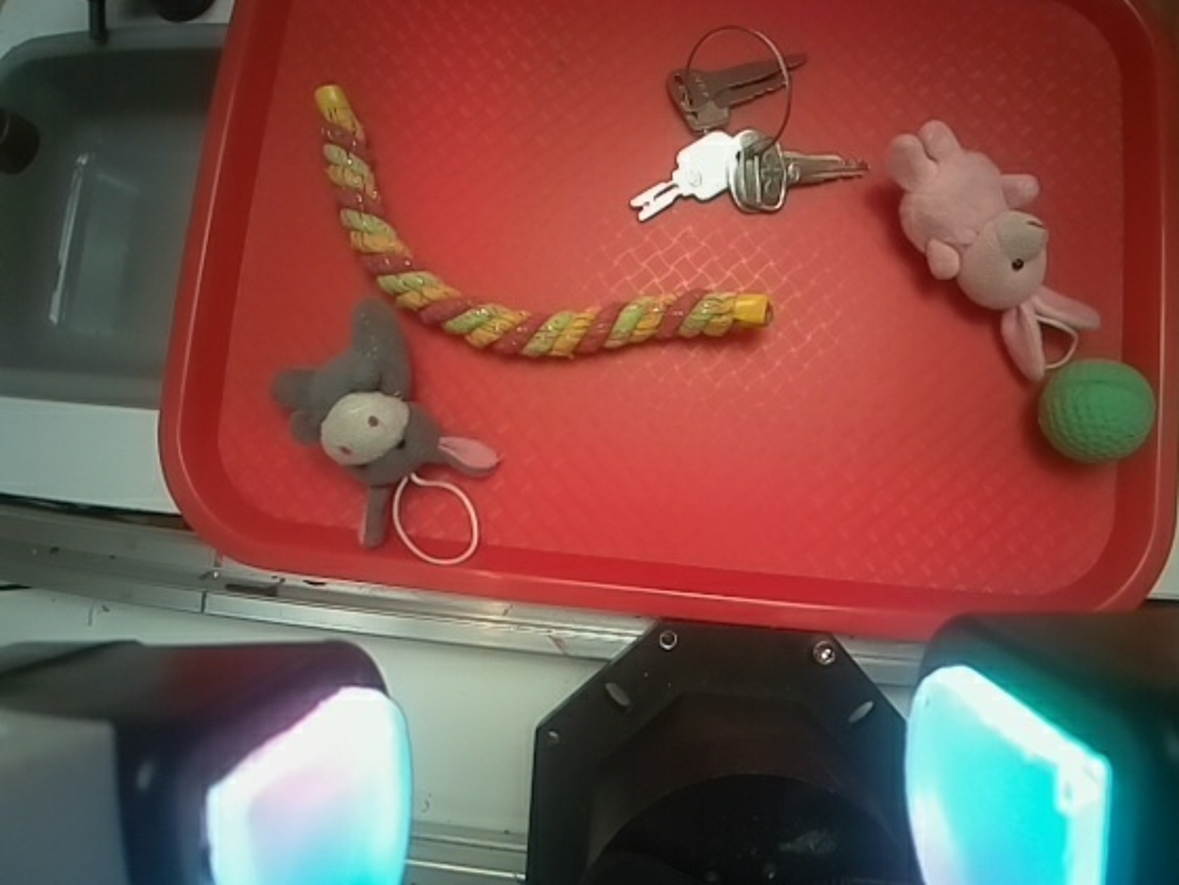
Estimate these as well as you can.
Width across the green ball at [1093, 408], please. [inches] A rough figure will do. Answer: 2 in
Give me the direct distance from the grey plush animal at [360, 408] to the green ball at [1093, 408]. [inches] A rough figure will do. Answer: 11 in
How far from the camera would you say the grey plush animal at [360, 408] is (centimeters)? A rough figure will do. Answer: 25 cm
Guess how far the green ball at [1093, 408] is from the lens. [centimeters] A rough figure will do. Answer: 26 cm
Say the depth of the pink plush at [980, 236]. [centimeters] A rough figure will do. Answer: 26 cm
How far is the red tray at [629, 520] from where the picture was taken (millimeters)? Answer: 284 mm
